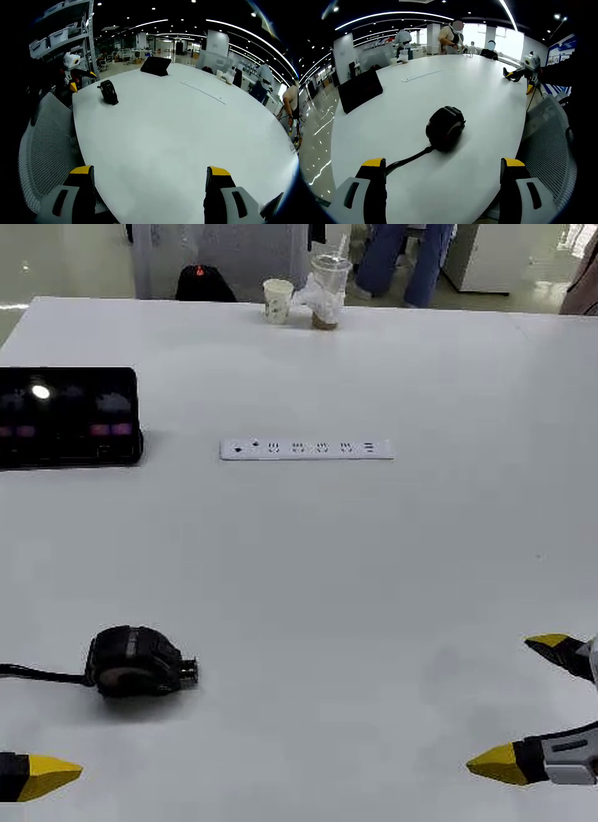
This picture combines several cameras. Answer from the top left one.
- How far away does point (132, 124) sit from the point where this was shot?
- 0.291 metres
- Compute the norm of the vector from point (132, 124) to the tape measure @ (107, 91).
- 0.178 metres
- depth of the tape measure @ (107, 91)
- 0.351 metres
